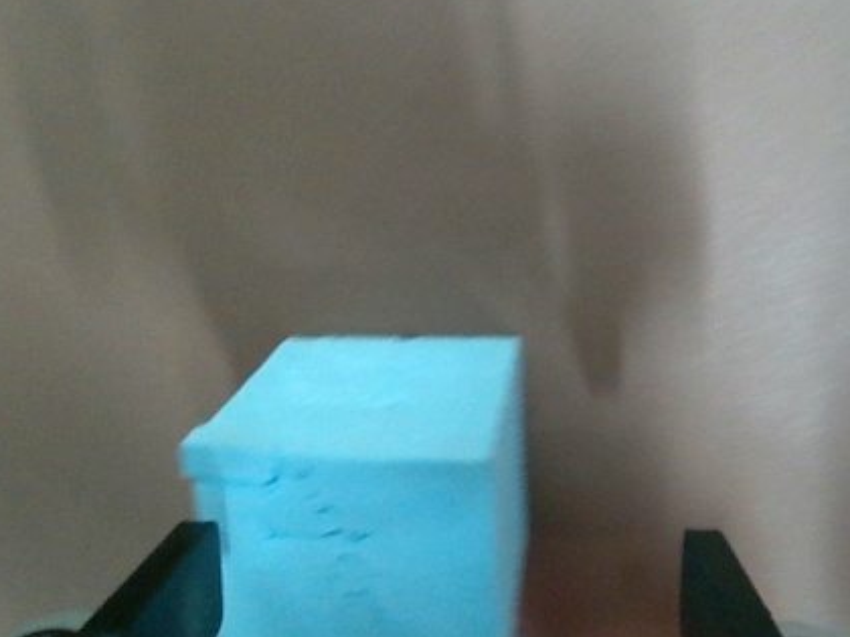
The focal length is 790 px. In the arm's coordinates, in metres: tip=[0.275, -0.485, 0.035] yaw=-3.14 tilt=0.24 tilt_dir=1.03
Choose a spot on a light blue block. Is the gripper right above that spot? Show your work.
Light blue block: at (365, 518)
Going straight down, the gripper lands at: (452, 569)
Offset right in the image ≈ -0.013 m
Offset up in the image ≈ 0.020 m
Image right, in the arm's axes = (cos(yaw), sin(yaw)) = (cos(-3.14), sin(-3.14)) = (-1.000, -0.002)
Image up, in the arm's axes = (-sin(yaw), cos(yaw)) = (0.002, -1.000)
Move = offset right * image right + offset up * image up = -0.013 * (-1.000, -0.002) + 0.020 * (0.002, -1.000) = (0.013, -0.020) m
Target = tip + move = (0.275, -0.485) + (0.013, -0.020) = (0.288, -0.505) m
Length of the move = sqrt(0.013^2 + (-0.020)^2) = 0.024 m
Lined up (within 0.02 m)? 0.024 >= 0.02, so no
